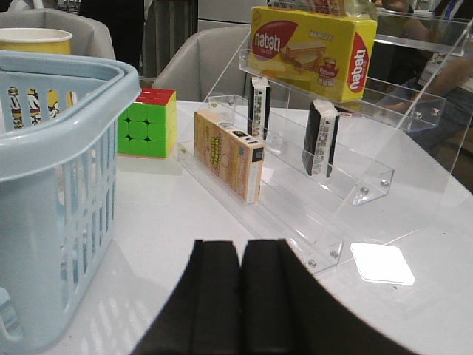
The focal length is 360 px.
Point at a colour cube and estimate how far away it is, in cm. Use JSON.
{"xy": [148, 122], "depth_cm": 56.6}
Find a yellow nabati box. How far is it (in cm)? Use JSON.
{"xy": [314, 52], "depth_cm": 44.6}
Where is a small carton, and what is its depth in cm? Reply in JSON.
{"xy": [232, 153], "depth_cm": 47.9}
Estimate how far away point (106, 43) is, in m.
1.01
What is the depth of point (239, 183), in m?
0.48
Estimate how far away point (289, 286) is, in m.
0.09
